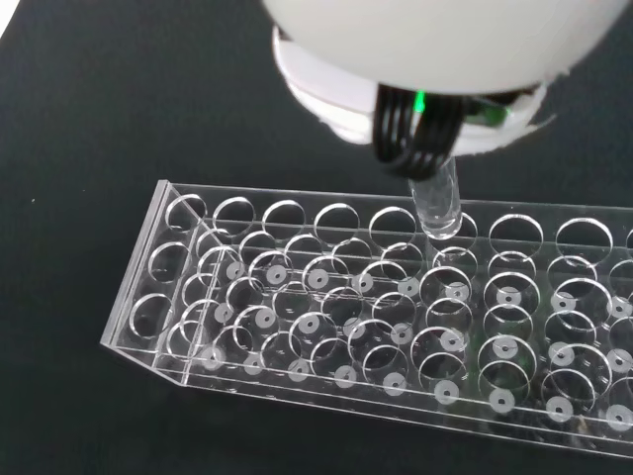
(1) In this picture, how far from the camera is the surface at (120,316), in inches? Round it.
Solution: The estimated depth of the surface at (120,316) from the camera is 10 inches.
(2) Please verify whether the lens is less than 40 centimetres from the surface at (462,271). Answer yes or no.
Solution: Yes.
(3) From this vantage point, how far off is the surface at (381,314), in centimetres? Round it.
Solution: From the viewpoint of this photo, the surface at (381,314) is 30 centimetres away.
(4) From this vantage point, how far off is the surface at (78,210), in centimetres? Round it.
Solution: The camera sees the surface at (78,210) at a depth of 38 centimetres.
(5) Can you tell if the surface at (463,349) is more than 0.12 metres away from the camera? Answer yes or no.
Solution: Yes.
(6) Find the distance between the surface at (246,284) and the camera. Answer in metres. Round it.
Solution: Relative to the camera, the surface at (246,284) sits at a depth of 0.32 metres.
